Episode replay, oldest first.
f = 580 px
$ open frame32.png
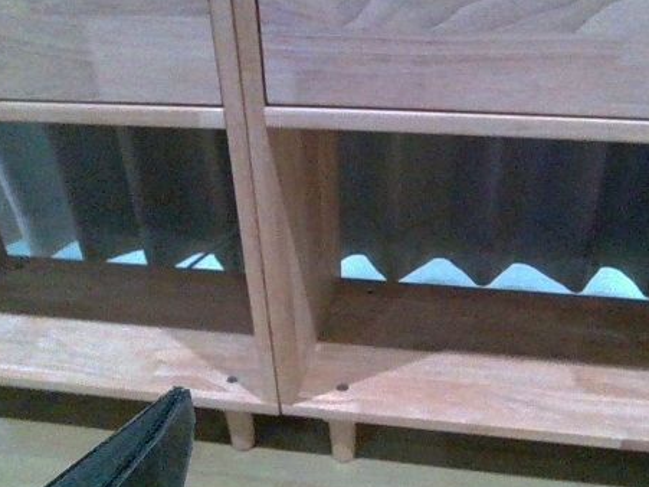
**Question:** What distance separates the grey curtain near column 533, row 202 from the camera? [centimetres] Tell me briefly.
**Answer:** It's roughly 83.5 cm from the lens.

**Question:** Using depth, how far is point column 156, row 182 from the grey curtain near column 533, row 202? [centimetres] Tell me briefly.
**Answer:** roughly 58.2 cm

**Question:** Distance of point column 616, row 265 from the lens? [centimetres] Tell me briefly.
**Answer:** 84.4 cm, roughly.

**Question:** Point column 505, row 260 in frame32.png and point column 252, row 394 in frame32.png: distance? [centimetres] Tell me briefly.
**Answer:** It comes to 43.1 cm.

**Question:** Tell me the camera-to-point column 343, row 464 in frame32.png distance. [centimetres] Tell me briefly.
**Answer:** Looks like 75.5 cm.

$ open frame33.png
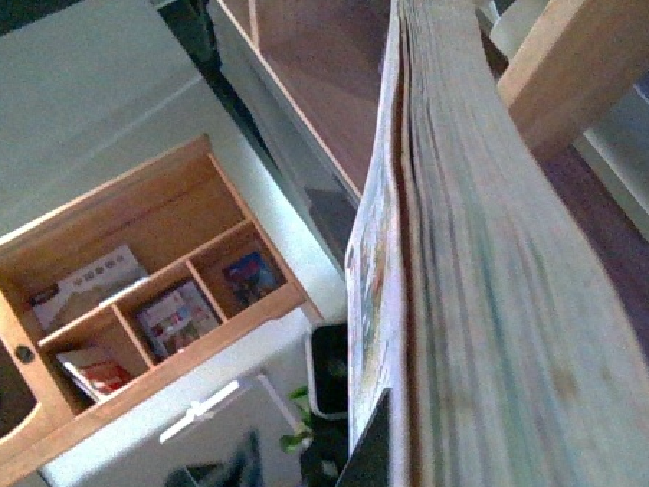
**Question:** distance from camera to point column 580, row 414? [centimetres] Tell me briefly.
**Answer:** It's 6.9 cm away.

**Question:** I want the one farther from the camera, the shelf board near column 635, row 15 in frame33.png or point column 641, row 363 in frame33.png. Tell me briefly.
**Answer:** The shelf board near column 635, row 15 in frame33.png sits farther back.

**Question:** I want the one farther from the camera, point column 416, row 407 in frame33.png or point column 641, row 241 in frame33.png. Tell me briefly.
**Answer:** point column 641, row 241 in frame33.png

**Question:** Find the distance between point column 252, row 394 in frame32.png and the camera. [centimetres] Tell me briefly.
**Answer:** The camera is 73.5 cm from point column 252, row 394 in frame32.png.

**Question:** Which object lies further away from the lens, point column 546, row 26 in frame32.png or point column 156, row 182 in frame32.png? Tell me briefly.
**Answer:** point column 156, row 182 in frame32.png

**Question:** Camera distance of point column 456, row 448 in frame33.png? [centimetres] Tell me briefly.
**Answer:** Looks like 6.5 cm.

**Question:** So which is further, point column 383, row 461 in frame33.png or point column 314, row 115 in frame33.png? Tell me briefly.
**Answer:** Point column 314, row 115 in frame33.png, I'd say.

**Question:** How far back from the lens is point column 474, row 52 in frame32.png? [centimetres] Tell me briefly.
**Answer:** The depth is 44.8 cm.

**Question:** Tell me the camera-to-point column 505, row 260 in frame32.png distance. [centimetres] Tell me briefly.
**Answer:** 87.0 cm, roughly.

